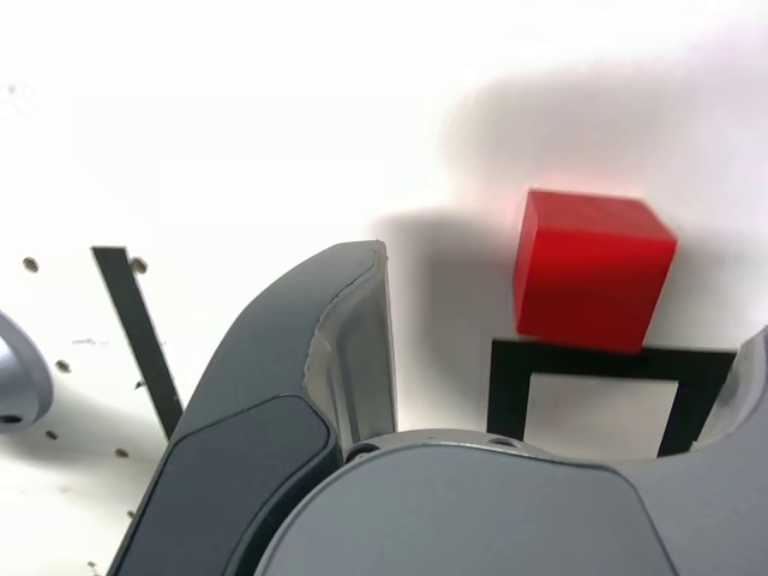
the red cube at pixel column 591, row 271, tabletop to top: 4 centimetres
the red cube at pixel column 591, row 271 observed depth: 14 centimetres
